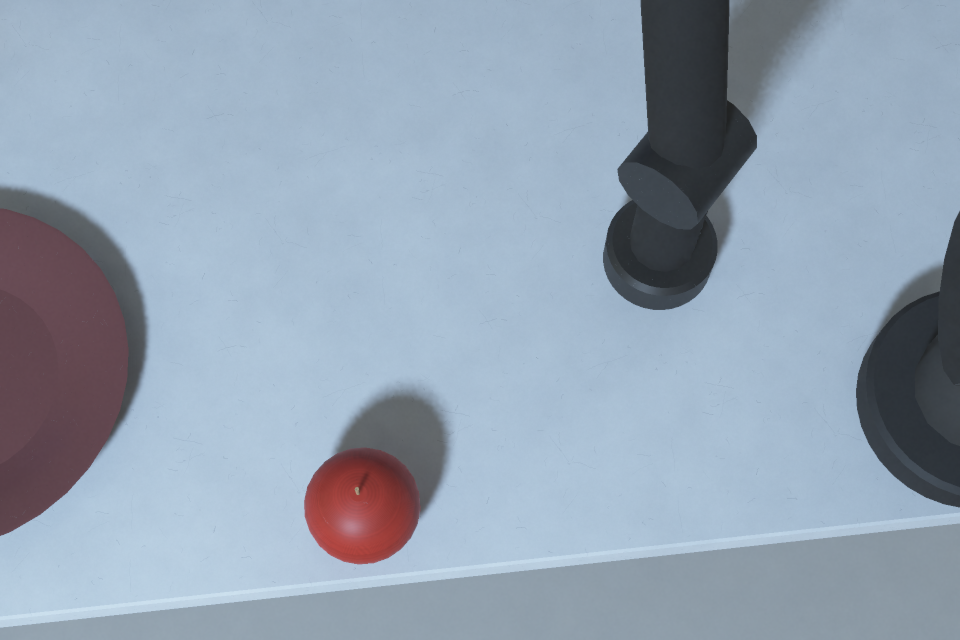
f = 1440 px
est. distance the spot at x=30, y=627 to the spot at x=654, y=619 (cm):
75
farther from lens, the spot at x=800, y=557 or the spot at x=7, y=519:
spot at x=800, y=557
depth reading for the spot at x=669, y=327 (cm):
98
the spot at x=30, y=627 depth value (cm):
173
nearest pick (the spot at x=654, y=619, the spot at x=916, y=453):
spot at x=916, y=453
the spot at x=705, y=235 depth value (cm):
97
